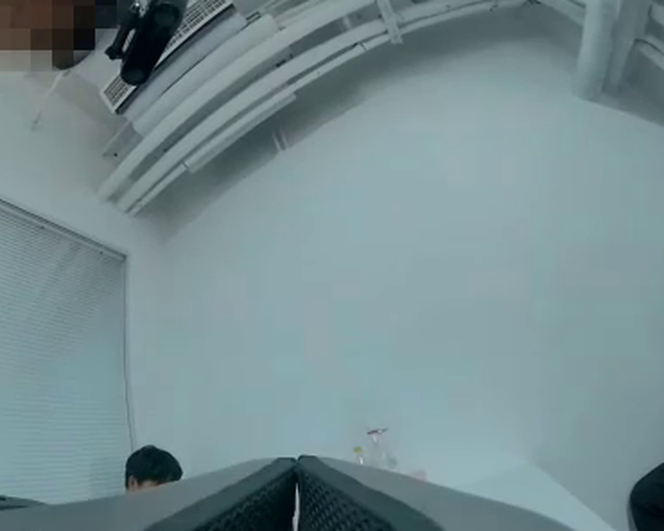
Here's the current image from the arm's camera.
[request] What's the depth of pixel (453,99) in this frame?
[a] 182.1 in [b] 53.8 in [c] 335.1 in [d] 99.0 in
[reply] b
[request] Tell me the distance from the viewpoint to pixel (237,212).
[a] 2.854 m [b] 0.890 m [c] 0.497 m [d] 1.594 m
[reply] d
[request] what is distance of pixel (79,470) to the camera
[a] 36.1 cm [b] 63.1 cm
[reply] b
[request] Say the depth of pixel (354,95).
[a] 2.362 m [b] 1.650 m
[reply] b
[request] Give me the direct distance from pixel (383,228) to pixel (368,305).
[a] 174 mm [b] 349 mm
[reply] b
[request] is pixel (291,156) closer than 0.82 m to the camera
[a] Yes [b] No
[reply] b
